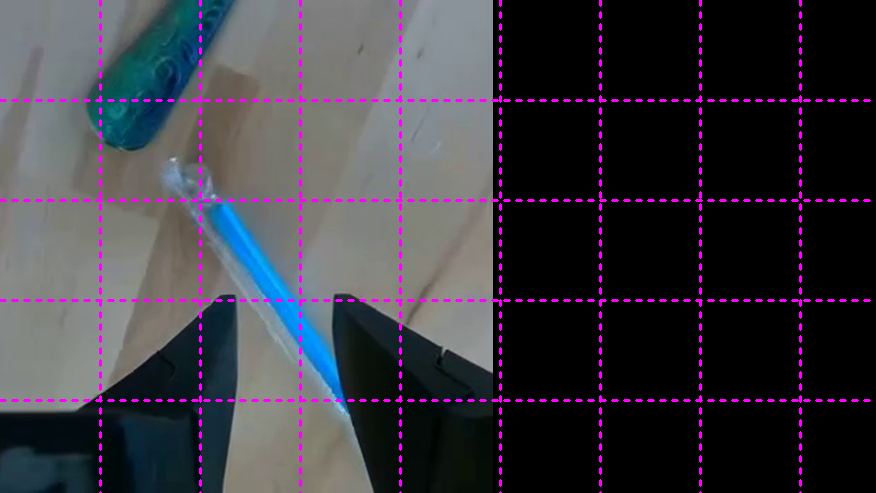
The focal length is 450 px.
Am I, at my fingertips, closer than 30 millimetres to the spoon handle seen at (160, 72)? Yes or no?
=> no
